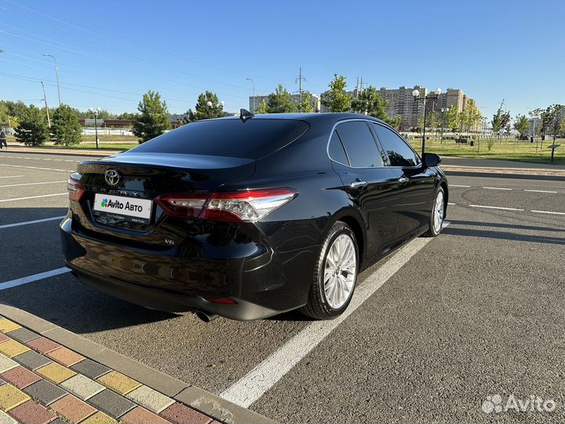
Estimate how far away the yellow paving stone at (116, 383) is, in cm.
232.2
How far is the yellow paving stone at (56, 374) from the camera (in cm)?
240.2
